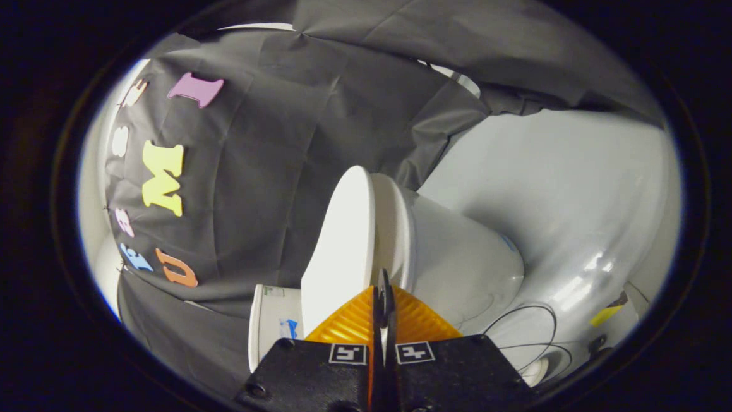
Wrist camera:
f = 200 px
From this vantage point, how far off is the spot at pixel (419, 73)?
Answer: about 65 cm
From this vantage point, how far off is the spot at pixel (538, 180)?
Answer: about 37 cm
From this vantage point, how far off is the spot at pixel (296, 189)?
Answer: about 93 cm
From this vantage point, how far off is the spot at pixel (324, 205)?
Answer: about 101 cm
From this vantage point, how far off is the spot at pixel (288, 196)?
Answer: about 93 cm
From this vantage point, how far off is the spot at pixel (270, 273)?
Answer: about 107 cm
